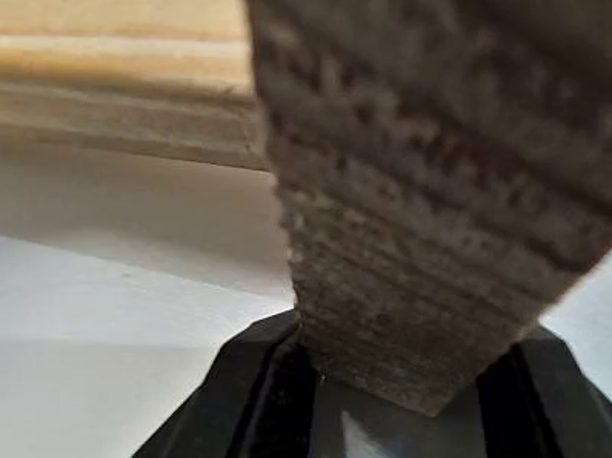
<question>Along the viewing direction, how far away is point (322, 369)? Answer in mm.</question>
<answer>Approximately 86 millimeters.</answer>
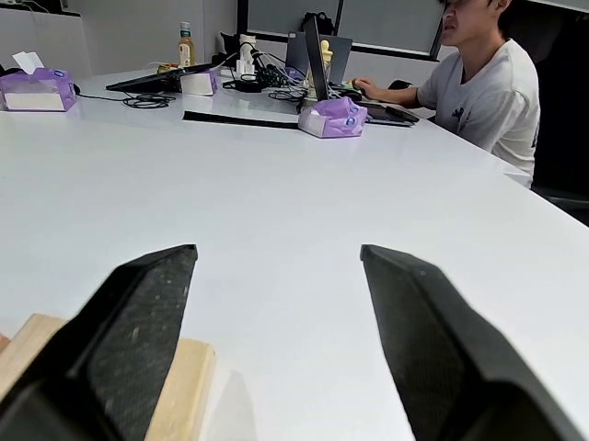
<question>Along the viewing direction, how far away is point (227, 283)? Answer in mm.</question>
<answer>Approximately 196 millimeters.</answer>
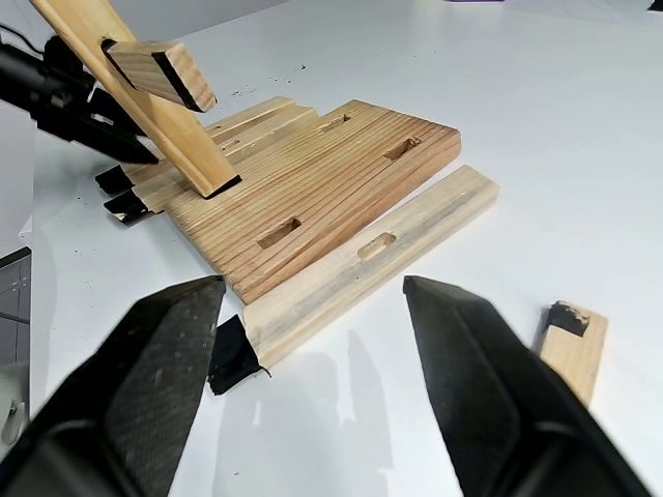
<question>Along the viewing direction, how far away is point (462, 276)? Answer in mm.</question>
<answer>Approximately 189 millimeters.</answer>
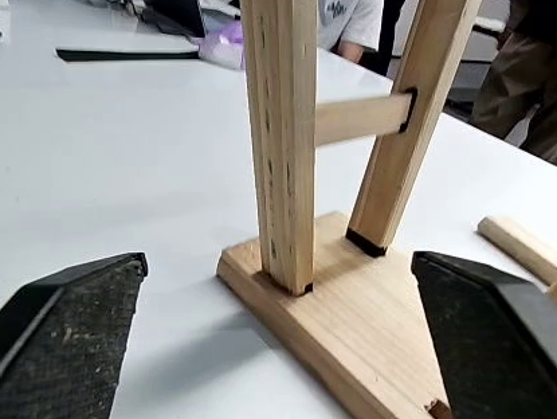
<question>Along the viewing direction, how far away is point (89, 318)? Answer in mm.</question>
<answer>Approximately 72 millimeters.</answer>
